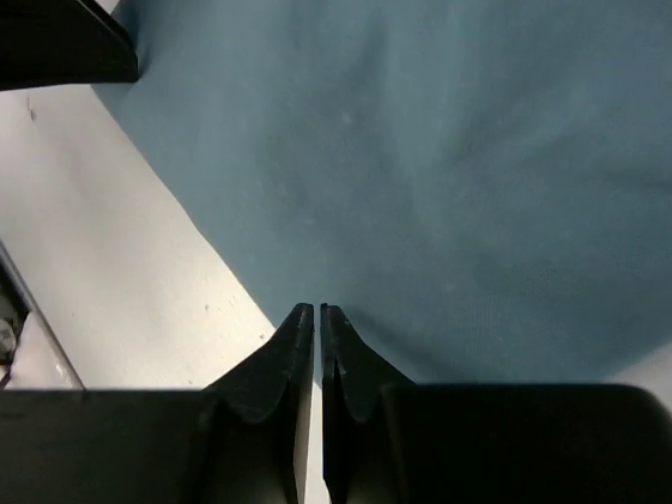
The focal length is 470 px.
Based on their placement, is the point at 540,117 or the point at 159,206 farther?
the point at 159,206

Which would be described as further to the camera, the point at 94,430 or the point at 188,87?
the point at 188,87

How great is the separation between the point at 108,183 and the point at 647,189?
266 mm

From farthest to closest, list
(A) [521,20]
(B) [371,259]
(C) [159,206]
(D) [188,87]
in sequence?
1. (C) [159,206]
2. (D) [188,87]
3. (B) [371,259]
4. (A) [521,20]

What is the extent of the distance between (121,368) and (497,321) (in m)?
0.26

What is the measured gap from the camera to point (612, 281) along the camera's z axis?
13.4 centimetres

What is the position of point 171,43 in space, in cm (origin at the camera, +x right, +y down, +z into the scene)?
(-7.5, -9.5, 21.1)

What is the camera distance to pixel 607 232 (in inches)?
5.21

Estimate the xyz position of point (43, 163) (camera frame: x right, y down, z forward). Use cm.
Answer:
(-20.4, -6.2, 31.7)

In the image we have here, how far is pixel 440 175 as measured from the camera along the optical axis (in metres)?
0.15

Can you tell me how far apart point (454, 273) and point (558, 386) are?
0.13 metres

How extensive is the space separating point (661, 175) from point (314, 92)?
0.11 metres

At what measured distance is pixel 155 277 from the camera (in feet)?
0.88

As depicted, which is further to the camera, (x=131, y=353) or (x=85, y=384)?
(x=85, y=384)

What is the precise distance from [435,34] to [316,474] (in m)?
0.20

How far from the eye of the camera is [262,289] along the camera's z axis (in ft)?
0.70

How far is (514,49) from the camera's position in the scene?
0.435ft

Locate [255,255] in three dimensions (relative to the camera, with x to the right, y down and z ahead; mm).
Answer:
(-36, 2, 212)

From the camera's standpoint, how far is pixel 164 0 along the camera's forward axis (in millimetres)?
207

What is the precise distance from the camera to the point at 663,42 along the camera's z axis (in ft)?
0.38

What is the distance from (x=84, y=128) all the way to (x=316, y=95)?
0.18 meters

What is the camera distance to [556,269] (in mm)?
141

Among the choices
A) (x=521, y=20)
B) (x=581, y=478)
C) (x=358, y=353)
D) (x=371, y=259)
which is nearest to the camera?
(x=581, y=478)
